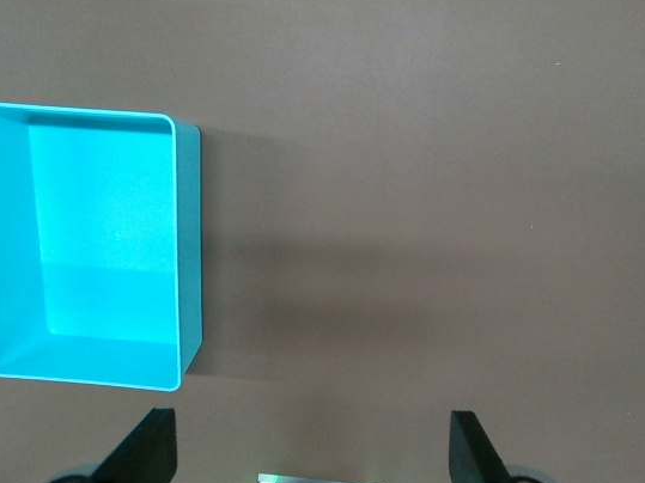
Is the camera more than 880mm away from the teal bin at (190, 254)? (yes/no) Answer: no
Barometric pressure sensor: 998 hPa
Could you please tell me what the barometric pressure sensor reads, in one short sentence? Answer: The barometric pressure sensor reads 998 hPa.
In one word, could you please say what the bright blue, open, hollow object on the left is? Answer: Bin
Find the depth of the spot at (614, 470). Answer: 632mm
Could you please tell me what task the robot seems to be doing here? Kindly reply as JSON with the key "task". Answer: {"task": "unclear, but possibly moving something into or out of an open container"}
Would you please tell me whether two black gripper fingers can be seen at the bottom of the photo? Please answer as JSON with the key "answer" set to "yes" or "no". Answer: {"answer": "yes"}
